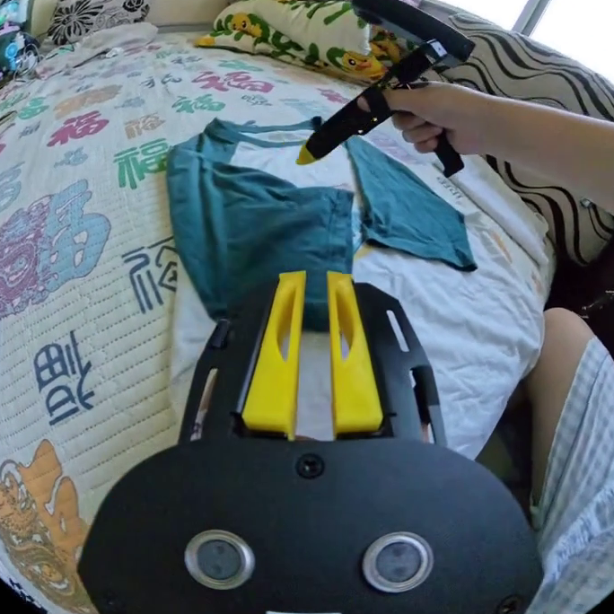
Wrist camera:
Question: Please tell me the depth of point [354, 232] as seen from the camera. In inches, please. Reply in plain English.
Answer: The range from the camera to point [354, 232] is 12.4 in.

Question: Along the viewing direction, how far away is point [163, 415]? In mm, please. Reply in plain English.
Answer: The depth of point [163, 415] is 179 mm.

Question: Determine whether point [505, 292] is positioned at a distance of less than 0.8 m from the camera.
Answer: yes

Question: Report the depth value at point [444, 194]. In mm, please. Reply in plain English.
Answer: From where the picture was taken, point [444, 194] is about 454 mm away.

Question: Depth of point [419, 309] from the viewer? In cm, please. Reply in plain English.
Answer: Point [419, 309] lies at roughly 28.2 cm from the camera.

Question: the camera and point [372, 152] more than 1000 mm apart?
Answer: no

